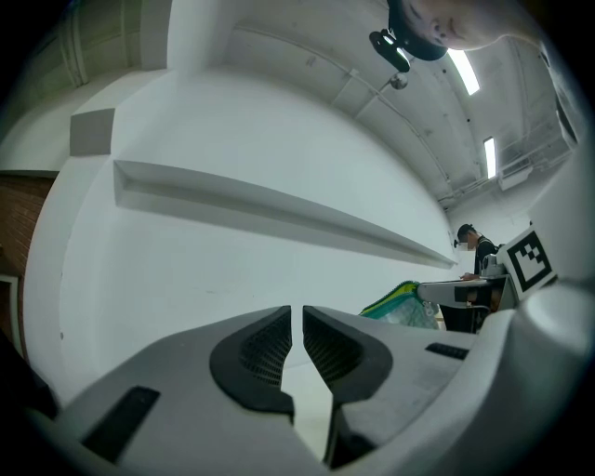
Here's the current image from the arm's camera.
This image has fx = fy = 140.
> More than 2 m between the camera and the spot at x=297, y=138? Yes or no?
No.
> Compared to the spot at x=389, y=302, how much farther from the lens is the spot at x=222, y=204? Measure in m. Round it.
Approx. 0.44 m.
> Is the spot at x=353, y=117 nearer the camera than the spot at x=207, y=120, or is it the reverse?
The spot at x=207, y=120.
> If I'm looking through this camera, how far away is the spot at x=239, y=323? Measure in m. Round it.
Approx. 0.08 m.
